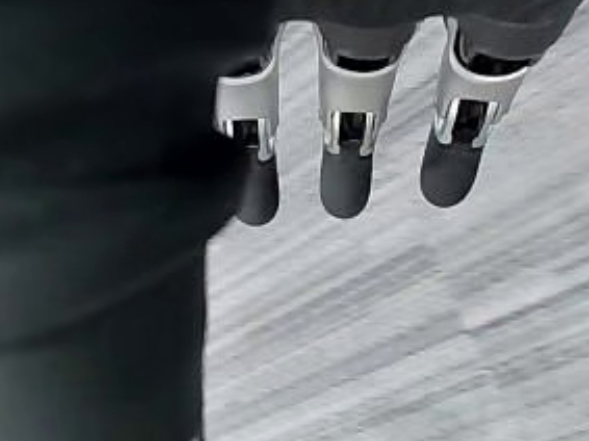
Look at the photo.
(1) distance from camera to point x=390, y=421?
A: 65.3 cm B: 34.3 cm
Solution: A
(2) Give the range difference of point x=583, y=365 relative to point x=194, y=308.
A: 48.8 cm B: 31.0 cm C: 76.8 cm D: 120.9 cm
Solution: A
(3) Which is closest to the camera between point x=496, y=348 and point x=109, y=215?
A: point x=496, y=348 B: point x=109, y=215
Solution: B
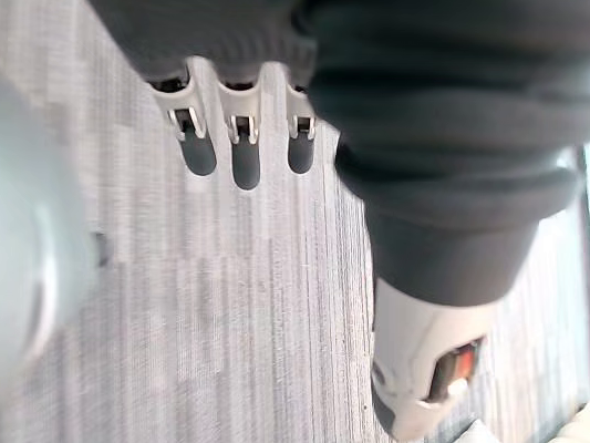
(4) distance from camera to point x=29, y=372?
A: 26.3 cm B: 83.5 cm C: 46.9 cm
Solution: C
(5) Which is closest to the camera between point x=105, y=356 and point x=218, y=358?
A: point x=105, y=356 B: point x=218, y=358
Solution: A
